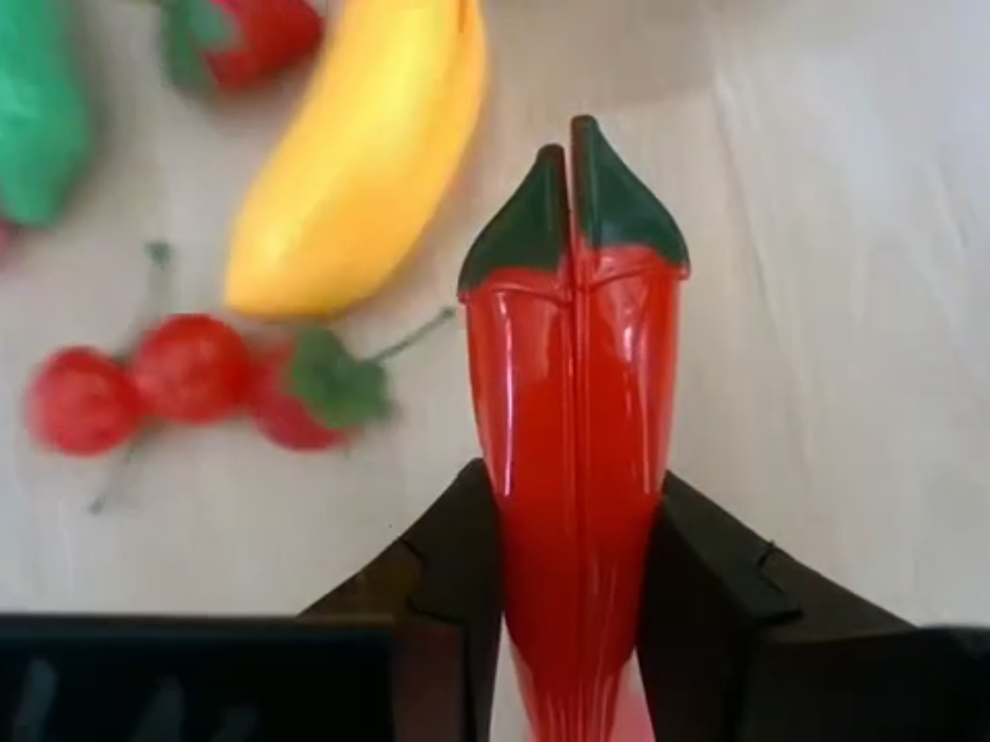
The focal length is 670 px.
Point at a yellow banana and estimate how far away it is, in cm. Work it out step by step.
Location: (355, 153)
Edge pixels: (291, 123), (444, 200)
Size in pixels = √((444 - 291)² + (200 - 123)²) = 171 px
Physical size ≈ 3.6 cm
Distance = focal length · physical size / size in pixels = 670 · 3.6 / 171 = 14.1 cm
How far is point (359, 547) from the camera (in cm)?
15.8
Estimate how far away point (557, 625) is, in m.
0.086
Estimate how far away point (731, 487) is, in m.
0.153
